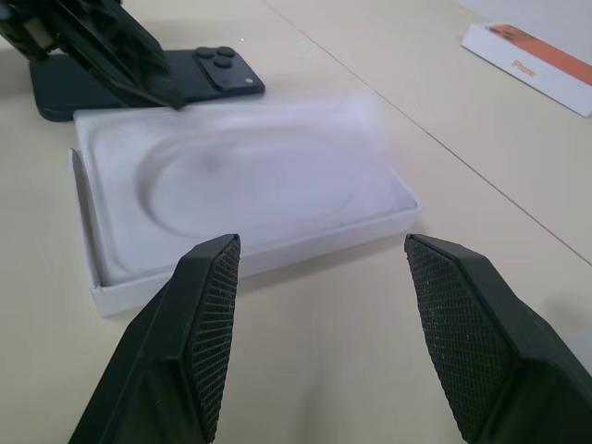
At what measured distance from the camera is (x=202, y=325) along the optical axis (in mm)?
65

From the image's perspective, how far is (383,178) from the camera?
0.827 ft

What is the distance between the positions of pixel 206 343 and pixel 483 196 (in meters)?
0.267

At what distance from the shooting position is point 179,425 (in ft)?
0.203

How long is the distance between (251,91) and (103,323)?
21.4 centimetres

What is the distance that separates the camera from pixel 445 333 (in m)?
0.078

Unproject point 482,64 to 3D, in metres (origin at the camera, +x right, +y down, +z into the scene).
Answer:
(0.244, -0.201, 0.462)

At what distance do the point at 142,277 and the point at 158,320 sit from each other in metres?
0.109

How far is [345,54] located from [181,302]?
399 millimetres

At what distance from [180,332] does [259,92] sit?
0.911 feet

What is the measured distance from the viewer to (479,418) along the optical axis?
0.213 ft

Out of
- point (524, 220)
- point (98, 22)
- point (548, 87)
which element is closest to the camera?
point (98, 22)

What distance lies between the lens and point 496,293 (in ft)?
0.220

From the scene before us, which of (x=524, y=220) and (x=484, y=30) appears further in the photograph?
(x=484, y=30)

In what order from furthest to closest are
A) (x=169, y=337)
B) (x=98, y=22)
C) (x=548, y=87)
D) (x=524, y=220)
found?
(x=548, y=87) → (x=524, y=220) → (x=98, y=22) → (x=169, y=337)

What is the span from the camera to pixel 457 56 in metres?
0.463

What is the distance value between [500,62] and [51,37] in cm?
49.0

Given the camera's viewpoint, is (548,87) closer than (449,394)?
No

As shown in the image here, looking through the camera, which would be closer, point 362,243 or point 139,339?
point 139,339

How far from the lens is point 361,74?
376 millimetres

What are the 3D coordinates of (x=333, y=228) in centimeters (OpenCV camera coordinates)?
(2.4, 0.4, 20.8)

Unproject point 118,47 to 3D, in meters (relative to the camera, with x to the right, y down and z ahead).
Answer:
(-0.083, -0.084, 0.174)

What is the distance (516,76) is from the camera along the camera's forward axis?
44.9cm
